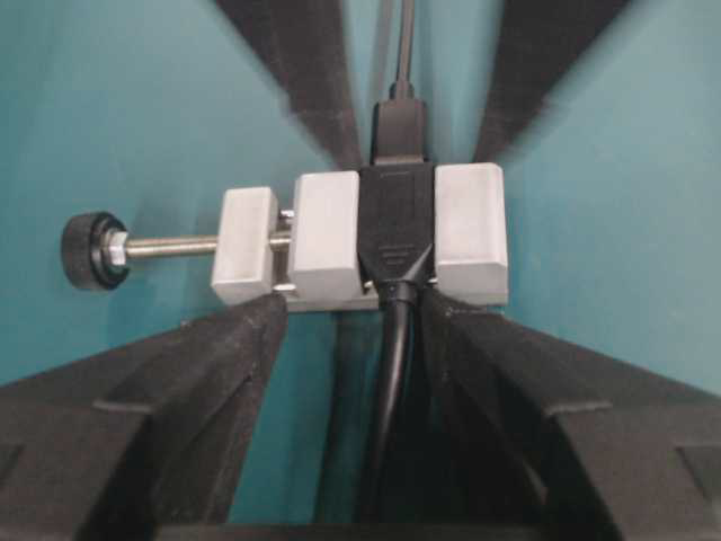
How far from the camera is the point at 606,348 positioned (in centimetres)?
15.5

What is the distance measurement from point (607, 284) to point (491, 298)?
0.085 feet

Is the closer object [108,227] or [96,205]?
[108,227]

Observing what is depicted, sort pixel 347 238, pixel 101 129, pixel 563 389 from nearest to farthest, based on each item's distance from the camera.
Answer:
pixel 563 389
pixel 347 238
pixel 101 129

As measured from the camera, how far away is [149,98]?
0.685 ft

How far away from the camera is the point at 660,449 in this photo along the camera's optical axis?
0.071m

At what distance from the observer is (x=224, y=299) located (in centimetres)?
16.3

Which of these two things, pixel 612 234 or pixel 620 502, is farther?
pixel 612 234

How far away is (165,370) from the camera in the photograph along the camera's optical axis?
0.093 meters

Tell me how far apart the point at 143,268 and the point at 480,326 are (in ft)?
0.326

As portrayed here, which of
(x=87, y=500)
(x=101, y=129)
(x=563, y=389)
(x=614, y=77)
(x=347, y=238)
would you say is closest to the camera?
(x=87, y=500)

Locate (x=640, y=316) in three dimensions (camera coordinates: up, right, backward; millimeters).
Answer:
(-11, 64, -157)

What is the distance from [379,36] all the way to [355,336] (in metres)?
0.090

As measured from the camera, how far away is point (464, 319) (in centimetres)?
12.7

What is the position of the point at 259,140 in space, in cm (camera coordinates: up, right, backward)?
(3.4, -2.4, -19.5)

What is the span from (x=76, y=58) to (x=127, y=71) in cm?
2.0

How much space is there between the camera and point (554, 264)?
0.165 m

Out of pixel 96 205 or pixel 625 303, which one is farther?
pixel 96 205

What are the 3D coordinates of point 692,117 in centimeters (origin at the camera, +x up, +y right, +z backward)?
(3.7, 8.4, -17.5)

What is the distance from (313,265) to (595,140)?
0.264 ft

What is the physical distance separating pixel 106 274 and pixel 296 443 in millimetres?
59

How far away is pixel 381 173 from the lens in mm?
167

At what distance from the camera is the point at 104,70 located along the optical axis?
21.7cm
